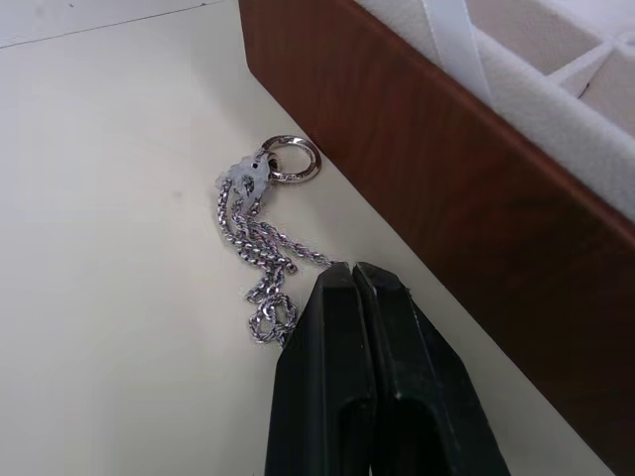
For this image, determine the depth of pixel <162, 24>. The camera is 16.9 centimeters from pixel <162, 24>.
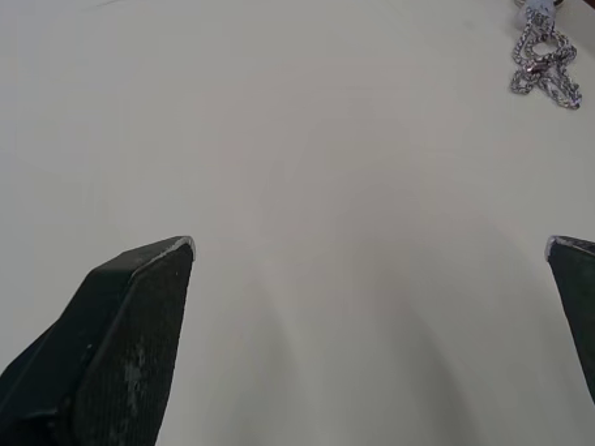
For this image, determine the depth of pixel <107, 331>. The camera is 6.5 centimeters from pixel <107, 331>.
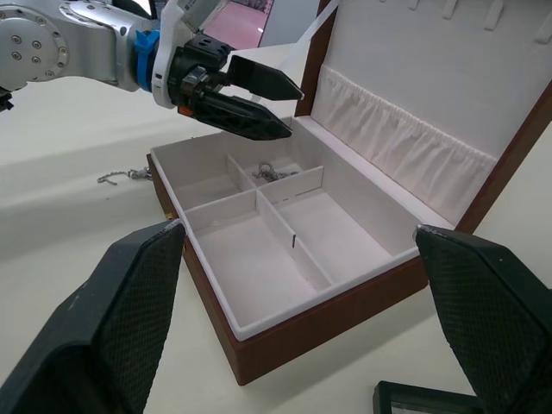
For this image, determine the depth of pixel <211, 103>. The camera is 26.7 centimeters from pixel <211, 103>.
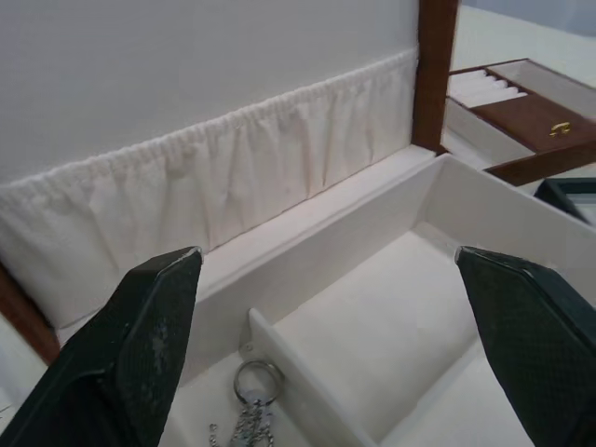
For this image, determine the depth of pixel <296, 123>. The camera is 18.1 centimeters from pixel <296, 123>.
